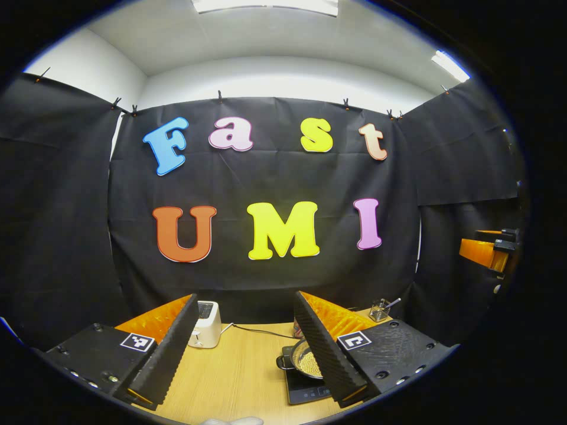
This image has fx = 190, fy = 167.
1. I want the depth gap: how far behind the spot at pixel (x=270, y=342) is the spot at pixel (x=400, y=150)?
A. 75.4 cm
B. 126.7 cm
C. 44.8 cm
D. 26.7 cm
C. 44.8 cm
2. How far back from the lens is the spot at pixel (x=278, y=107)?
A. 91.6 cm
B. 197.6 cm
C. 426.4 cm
A. 91.6 cm
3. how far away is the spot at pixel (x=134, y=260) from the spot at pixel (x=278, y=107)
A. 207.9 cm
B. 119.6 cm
B. 119.6 cm
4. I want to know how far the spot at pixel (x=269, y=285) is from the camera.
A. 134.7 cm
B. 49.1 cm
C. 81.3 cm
C. 81.3 cm
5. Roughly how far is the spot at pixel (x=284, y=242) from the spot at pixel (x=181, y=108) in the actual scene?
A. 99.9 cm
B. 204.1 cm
A. 99.9 cm
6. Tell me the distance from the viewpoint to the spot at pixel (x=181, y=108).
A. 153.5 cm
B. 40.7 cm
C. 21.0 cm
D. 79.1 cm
D. 79.1 cm
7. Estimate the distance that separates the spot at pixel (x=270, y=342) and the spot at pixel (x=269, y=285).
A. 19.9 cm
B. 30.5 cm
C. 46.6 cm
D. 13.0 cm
B. 30.5 cm
